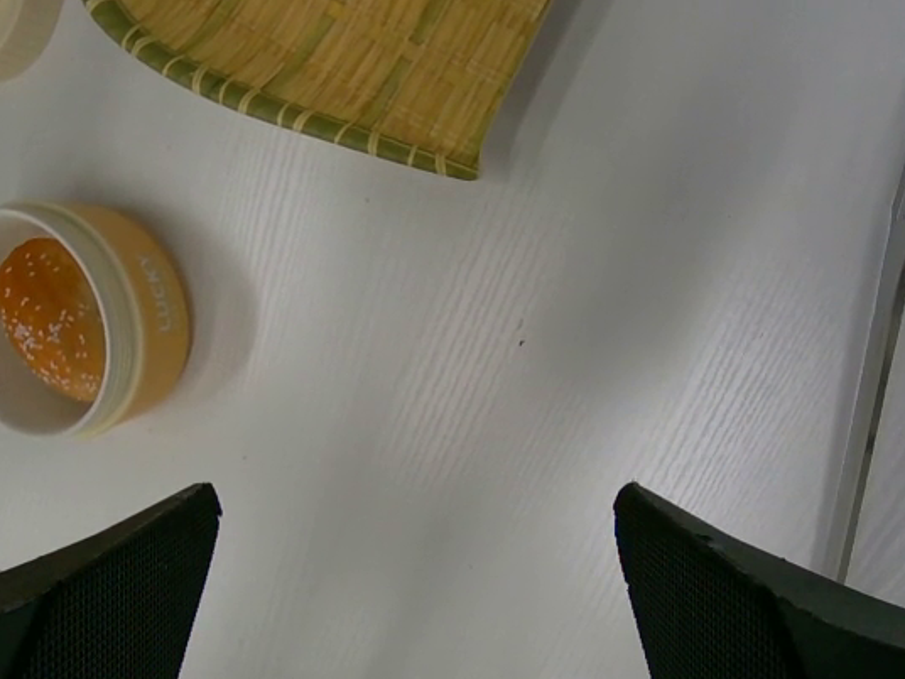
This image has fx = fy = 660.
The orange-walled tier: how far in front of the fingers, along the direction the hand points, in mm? approx. 144 mm
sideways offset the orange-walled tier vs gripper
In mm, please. left: 164 mm
